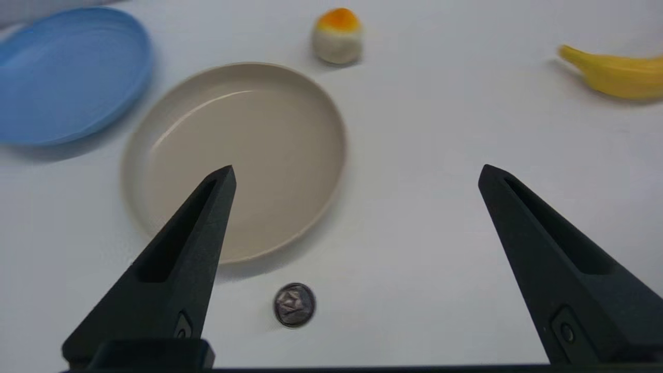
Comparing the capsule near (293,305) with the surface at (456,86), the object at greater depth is the surface at (456,86).
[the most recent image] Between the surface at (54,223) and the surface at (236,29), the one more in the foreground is the surface at (54,223).
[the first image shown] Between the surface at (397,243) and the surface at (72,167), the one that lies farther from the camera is the surface at (72,167).
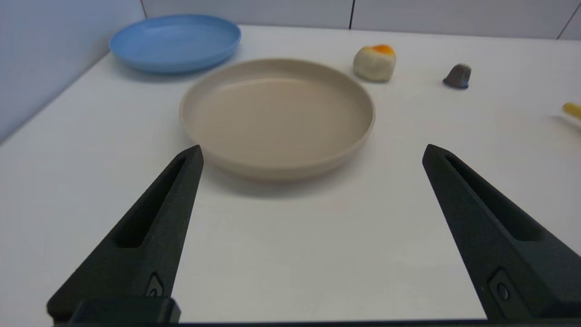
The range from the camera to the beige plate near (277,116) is 13.7 inches.
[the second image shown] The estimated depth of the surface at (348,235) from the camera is 9.4 inches.
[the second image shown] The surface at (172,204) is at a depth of 3.4 inches.
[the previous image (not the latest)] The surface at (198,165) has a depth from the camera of 13.0 inches.
